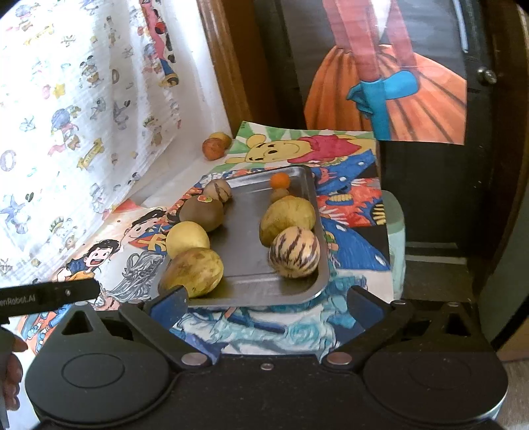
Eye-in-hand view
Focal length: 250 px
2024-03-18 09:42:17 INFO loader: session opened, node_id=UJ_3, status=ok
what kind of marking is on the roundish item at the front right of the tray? it has dark stripes running over a pale surface.
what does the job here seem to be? sorting or picking up fruit
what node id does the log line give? the node id is UJ_3.
Camera distance of the yellow-green fruit at (287,218)? Give it in meters. The camera is 0.263 metres from the yellow-green fruit at (287,218).
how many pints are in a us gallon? there are 8 pints in a us gallon.
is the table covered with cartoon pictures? yes, the table covering has colourful cartoon characters on it.
